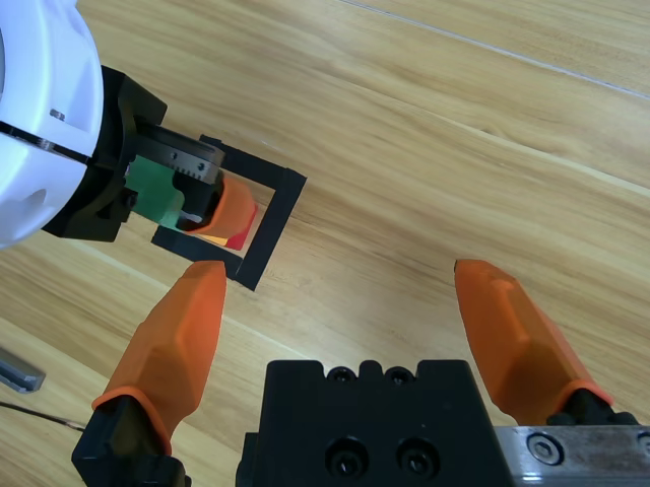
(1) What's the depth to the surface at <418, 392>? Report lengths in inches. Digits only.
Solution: 3.0
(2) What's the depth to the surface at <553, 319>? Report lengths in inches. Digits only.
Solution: 11.4
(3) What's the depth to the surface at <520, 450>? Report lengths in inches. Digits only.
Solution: 2.8
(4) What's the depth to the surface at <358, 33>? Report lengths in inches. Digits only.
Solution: 13.1
